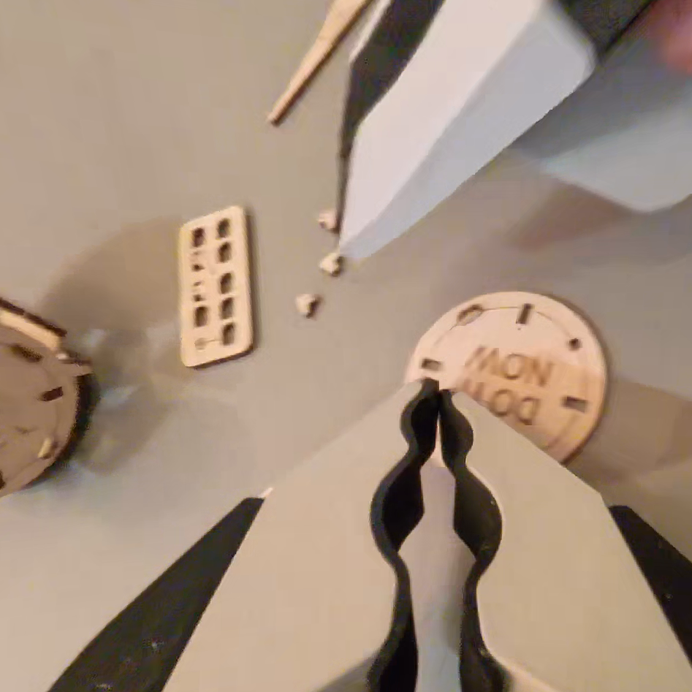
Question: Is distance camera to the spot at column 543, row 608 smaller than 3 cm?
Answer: No.

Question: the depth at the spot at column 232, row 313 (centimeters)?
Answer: About 20.4 cm.

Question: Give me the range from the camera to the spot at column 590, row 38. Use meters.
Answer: About 0.086 m.

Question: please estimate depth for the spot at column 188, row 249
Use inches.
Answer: About 8.6 in.

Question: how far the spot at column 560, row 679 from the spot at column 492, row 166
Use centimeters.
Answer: About 15.4 cm.

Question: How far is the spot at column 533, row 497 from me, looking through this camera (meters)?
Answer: About 0.091 m.

